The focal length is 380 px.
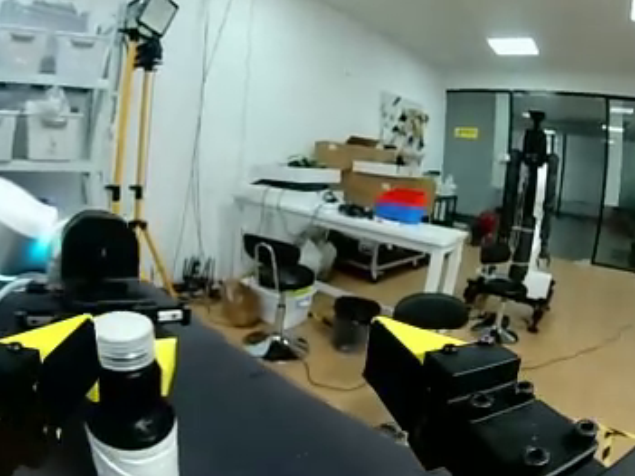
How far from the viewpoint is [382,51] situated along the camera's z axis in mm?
3876

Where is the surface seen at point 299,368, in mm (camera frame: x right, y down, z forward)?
(-71, 665, 1874)

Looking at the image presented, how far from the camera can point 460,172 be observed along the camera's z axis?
17.200ft

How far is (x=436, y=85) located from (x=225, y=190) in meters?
3.686

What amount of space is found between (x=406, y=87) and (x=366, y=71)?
0.843 metres

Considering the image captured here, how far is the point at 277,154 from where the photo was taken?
3065 millimetres

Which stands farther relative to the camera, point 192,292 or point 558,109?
point 558,109

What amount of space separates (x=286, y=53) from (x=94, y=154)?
71.69 inches

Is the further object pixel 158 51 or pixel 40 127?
pixel 158 51

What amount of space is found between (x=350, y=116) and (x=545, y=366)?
282.7 cm

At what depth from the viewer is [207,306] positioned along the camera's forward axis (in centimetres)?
243.2

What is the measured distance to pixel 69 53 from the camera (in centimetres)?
136.4

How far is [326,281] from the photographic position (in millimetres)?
3174

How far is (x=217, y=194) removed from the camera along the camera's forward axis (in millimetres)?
2731

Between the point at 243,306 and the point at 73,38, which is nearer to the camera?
the point at 73,38

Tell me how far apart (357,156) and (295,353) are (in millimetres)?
1910

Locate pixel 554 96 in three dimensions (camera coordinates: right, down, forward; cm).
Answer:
(326.3, -169.2, 411.9)

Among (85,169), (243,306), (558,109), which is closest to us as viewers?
(85,169)

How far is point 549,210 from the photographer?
249.3 cm

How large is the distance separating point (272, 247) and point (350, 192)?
1.604 meters

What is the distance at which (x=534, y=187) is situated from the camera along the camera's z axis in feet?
8.167

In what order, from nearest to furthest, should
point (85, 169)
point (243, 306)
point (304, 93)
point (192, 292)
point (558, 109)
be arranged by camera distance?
point (85, 169) → point (243, 306) → point (192, 292) → point (304, 93) → point (558, 109)

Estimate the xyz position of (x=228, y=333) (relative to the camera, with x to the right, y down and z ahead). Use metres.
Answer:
(-0.495, 0.563, 2.127)
